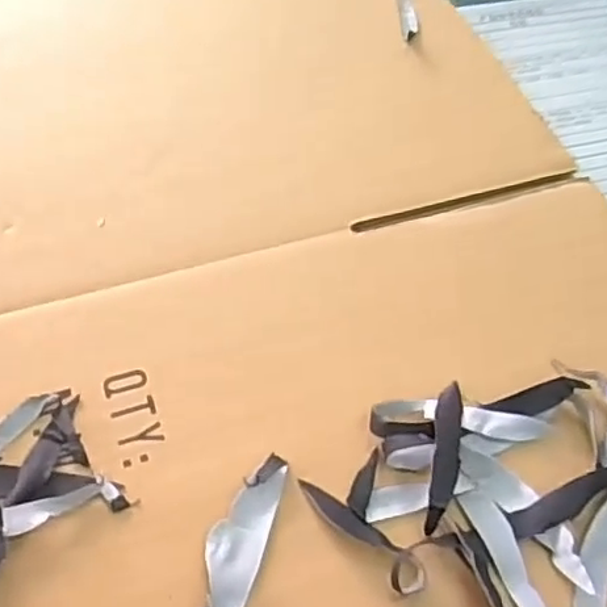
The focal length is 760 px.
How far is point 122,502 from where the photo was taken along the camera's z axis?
0.320 metres

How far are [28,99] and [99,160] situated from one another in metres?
0.065

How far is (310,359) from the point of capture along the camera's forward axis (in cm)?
36.8

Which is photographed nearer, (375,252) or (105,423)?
(105,423)

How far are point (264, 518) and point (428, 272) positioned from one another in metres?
0.161

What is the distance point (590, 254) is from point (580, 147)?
0.104 m

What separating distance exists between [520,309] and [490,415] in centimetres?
7.1

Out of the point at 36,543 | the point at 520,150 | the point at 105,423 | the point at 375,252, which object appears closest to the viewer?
the point at 36,543

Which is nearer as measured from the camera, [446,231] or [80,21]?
[446,231]

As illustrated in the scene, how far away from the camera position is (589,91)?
0.525 m

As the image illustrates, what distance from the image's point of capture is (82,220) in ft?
1.328

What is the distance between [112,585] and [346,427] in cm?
12.0

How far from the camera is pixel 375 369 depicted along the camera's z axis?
36.7cm

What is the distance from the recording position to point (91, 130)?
0.435 m

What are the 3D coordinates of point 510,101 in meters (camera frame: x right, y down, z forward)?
(0.133, -0.130, 0.488)

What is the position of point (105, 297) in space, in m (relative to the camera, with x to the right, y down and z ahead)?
(-0.099, -0.003, 0.377)

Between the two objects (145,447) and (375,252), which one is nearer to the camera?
(145,447)

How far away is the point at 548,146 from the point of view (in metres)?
0.463

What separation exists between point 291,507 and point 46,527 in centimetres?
10.1

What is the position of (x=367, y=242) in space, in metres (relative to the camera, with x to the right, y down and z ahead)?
(0.035, -0.033, 0.413)

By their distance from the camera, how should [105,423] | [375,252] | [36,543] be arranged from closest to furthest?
[36,543] → [105,423] → [375,252]

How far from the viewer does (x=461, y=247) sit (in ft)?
1.381

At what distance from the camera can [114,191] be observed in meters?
0.416
